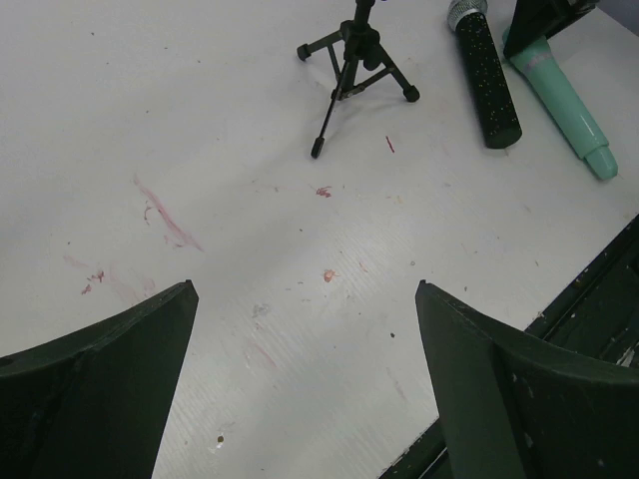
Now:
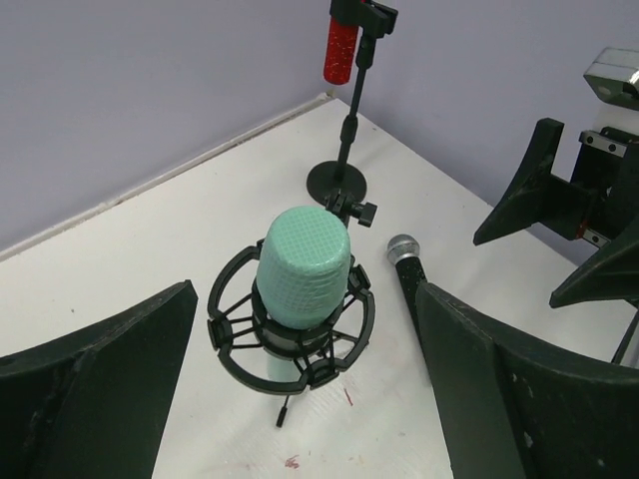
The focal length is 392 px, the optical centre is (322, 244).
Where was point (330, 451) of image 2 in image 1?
[367, 188]
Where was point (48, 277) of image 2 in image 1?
out of view
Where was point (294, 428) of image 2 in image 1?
[329, 163]
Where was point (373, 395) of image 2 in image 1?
[418, 147]
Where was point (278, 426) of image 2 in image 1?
[311, 157]
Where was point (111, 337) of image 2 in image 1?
on the gripper
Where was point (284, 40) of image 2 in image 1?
out of view
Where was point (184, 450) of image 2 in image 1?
[209, 166]
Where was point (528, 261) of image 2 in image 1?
[612, 52]
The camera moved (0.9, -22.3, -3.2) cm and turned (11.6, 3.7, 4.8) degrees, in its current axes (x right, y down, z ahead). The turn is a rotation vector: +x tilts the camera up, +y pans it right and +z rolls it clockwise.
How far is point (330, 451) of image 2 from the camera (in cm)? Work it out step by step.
Same point in image 1: (367, 188)
Lens distortion: small
Corrected for the turn = (367, 188) rotated by (-11.6, -3.7, -4.8) degrees = (340, 265)
Disparity in y = 265 - 451 = -186 px
Pixels from centre = 265 - 244 = 21 px
Depth = (focal length * move down - pixels from centre * move ahead) / disparity = (392 * (-22.3) - 21 * (-3.2)) / (-186) = (-8741.6 - (-67.2)) / (-186) = -8674.4 / (-186) = 46.6 cm
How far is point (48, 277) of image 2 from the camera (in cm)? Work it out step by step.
Same point in image 1: out of view, so can't triangulate
Depth by eye: about 54.2 cm
